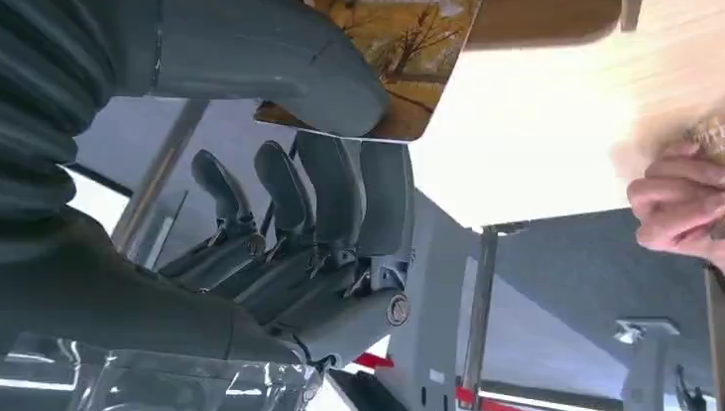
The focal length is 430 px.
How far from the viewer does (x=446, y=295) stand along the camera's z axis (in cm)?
132.1

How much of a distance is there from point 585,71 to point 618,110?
0.051m

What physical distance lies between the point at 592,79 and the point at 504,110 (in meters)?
0.069

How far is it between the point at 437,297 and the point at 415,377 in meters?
0.258

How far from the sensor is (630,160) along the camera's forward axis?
1.217ft

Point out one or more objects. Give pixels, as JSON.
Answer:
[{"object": "yellow printed card", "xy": [395, 37]}]

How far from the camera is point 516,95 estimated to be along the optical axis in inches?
13.06

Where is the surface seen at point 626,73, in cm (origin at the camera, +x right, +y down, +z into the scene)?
(18.0, -8.9, 28.9)

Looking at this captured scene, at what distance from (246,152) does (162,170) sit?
2.938 ft

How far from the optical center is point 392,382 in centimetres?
116.8

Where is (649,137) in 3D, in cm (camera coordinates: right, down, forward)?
(23.0, -5.4, 33.9)

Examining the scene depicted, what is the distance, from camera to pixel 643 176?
0.386 m

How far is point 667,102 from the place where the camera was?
30.3 cm

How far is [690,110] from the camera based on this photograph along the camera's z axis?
0.305 metres

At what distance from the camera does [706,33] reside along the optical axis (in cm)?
25.1
